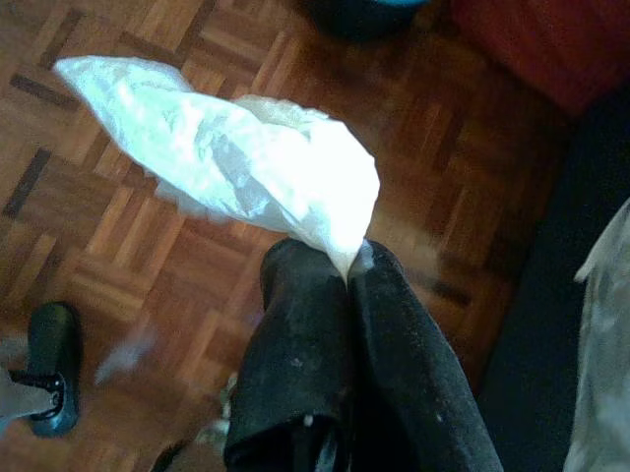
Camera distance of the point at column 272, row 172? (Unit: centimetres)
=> about 8 centimetres
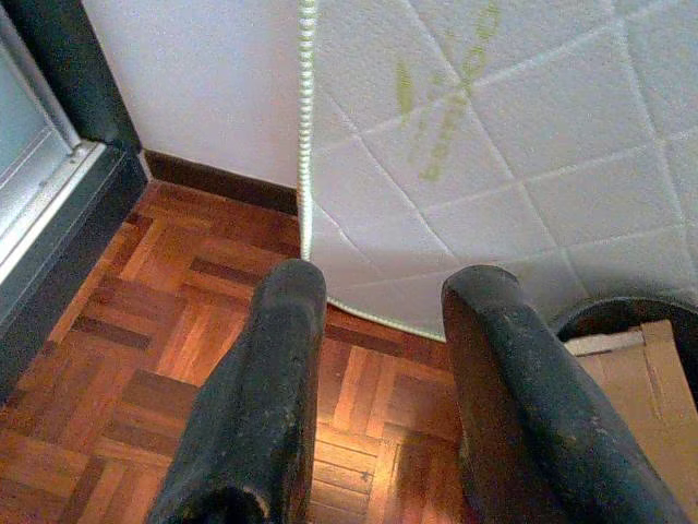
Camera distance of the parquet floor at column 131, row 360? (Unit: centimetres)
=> about 66 centimetres
